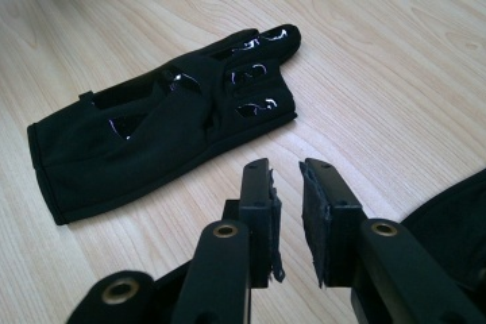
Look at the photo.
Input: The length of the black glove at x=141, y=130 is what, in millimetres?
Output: Best guess, 184 millimetres.
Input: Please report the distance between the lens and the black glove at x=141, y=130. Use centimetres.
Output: It's 20.7 centimetres away.
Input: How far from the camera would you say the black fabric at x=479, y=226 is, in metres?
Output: That's 0.184 metres.
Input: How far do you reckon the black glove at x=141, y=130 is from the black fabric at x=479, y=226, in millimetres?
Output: Around 233 millimetres, point to point.
